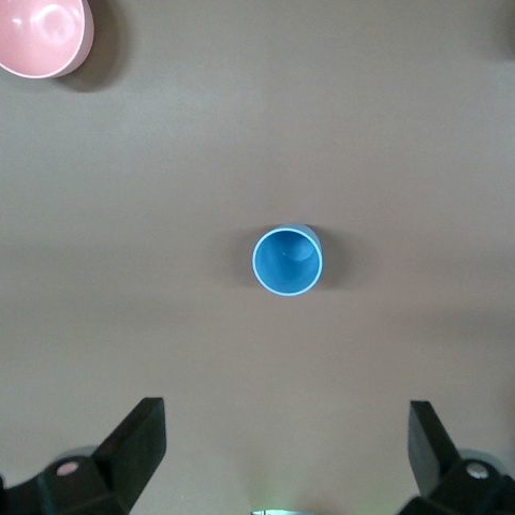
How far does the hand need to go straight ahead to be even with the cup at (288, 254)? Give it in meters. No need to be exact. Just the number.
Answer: 0.41
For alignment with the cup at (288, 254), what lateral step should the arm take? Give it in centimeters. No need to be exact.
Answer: left 3
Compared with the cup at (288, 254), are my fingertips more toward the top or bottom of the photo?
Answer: bottom
